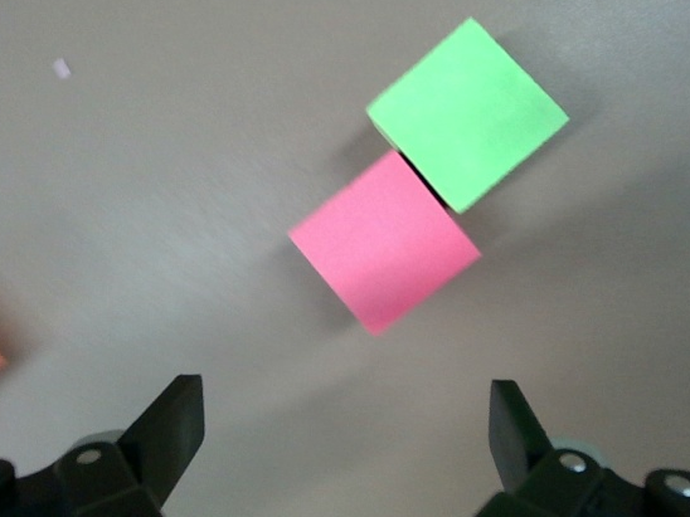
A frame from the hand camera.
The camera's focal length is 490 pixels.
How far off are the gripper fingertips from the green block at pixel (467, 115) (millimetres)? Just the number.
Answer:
124
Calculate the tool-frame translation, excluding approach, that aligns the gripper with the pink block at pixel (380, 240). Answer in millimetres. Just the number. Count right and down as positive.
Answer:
12, -49
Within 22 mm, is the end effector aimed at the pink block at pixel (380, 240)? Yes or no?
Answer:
no
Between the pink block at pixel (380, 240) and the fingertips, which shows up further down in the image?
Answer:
the fingertips
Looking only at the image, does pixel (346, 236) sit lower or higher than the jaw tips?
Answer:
higher
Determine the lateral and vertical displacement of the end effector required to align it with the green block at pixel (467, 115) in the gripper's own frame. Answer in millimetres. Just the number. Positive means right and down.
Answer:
48, -103
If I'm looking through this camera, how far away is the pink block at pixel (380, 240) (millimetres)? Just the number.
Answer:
213
